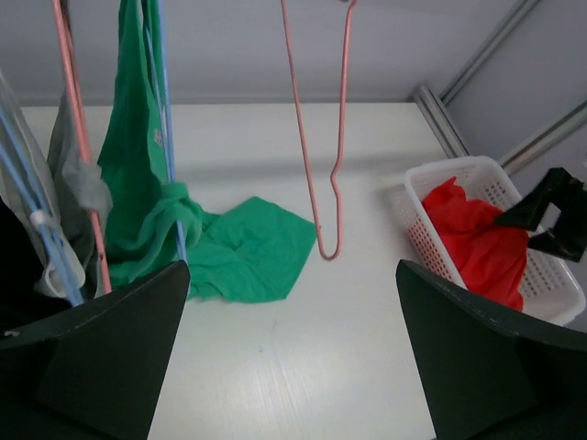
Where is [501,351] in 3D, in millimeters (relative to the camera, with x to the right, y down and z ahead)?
(44, 27, 75)

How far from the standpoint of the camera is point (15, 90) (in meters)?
0.62

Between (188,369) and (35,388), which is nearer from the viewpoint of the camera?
(35,388)

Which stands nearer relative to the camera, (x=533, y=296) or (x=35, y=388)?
(x=35, y=388)

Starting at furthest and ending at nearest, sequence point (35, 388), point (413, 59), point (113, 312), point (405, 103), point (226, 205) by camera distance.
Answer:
point (405, 103)
point (413, 59)
point (226, 205)
point (113, 312)
point (35, 388)

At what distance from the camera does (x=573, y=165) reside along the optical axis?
0.75 metres

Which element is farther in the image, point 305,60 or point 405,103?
point 405,103

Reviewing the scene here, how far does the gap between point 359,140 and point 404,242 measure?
260mm

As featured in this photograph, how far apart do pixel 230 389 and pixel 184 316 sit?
0.13 metres

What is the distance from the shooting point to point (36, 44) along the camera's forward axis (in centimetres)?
56.4

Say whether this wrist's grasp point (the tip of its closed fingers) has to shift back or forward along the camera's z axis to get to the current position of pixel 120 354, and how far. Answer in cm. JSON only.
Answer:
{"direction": "back", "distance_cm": 5.6}

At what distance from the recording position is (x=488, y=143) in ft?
3.05

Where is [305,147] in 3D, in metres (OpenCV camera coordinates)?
(0.022, -0.168, 0.769)

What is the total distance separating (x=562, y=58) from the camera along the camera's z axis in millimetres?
746

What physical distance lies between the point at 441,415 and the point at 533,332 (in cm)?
4.7

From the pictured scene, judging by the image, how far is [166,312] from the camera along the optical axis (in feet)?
0.41

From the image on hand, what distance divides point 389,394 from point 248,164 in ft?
1.58

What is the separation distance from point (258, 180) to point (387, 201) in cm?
27.9

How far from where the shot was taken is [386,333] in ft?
2.06

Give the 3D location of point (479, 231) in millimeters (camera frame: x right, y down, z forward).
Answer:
(341, 11, 663)

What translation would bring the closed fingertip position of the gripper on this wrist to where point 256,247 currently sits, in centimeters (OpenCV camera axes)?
(-6.5, 2.1, 46.8)

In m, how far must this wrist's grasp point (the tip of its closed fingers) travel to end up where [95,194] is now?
0.16

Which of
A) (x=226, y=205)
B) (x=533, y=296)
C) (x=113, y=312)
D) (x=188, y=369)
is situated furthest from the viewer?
(x=533, y=296)

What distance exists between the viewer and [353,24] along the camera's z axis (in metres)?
0.71

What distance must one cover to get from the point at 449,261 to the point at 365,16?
0.50 meters

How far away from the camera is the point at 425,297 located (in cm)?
11.9

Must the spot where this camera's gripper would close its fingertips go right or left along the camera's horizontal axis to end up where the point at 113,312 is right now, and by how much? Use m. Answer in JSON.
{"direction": "left", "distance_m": 0.045}
